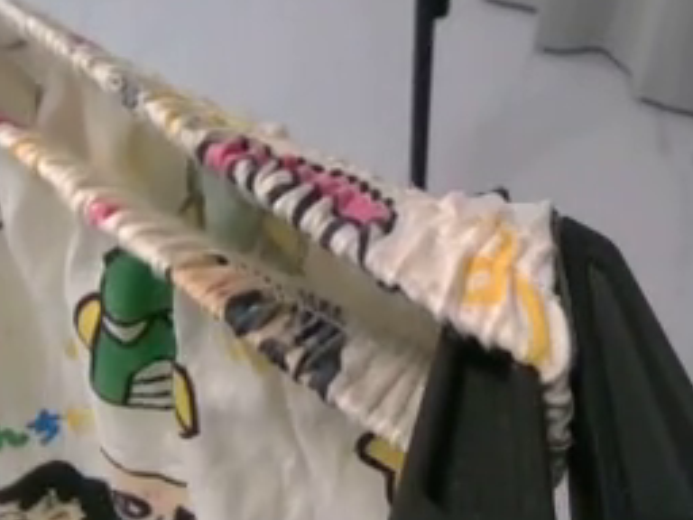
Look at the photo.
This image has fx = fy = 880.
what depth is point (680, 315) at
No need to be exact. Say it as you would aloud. Four feet
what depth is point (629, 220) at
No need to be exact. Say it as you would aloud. Five feet
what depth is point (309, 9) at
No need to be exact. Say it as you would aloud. Six feet
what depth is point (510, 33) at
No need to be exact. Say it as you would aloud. Six feet
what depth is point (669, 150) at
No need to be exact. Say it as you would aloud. Five feet
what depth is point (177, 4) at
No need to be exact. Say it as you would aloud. Six feet
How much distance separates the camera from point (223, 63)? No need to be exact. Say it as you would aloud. Six feet
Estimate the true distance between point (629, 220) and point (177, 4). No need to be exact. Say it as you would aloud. Three feet
